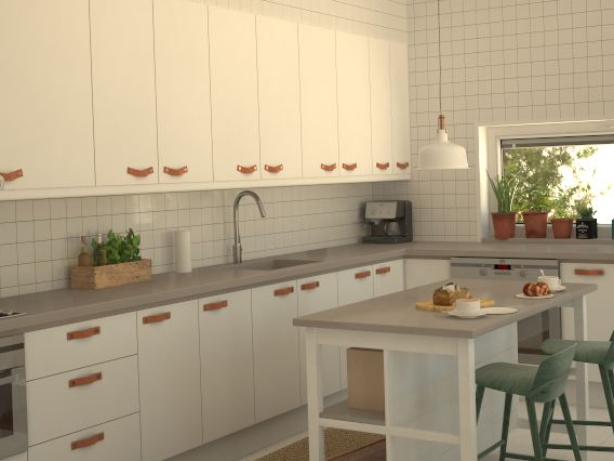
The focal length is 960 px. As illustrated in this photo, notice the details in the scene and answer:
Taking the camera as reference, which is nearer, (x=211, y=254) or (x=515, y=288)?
(x=515, y=288)

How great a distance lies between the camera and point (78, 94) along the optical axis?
14.0 ft

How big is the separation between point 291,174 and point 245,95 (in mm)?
592

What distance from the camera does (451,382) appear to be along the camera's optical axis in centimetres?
415

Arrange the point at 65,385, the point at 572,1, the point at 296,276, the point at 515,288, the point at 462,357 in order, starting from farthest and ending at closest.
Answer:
the point at 572,1 > the point at 296,276 > the point at 515,288 > the point at 65,385 > the point at 462,357

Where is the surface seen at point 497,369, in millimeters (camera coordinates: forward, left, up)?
(3748, -750, -545)

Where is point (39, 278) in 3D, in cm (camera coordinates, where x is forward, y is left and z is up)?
(454, 123, -22)

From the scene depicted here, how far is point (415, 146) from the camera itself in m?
6.75

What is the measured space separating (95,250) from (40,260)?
249 mm

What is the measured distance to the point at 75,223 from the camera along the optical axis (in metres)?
4.71

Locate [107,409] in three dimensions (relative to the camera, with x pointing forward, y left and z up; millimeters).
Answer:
(4143, 836, -751)

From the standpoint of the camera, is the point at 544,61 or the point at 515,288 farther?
the point at 544,61

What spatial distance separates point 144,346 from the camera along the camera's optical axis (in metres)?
4.31

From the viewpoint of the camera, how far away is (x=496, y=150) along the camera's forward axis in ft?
21.5

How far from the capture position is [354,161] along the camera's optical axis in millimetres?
6145

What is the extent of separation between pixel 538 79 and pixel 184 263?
2.67 m

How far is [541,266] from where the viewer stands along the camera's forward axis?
567 centimetres

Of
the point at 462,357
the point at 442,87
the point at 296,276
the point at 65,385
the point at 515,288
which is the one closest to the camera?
the point at 462,357

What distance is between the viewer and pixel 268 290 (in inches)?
199

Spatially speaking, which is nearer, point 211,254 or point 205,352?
point 205,352

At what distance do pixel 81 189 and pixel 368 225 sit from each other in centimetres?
300

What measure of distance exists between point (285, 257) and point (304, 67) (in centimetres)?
115

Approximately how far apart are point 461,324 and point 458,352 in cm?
12
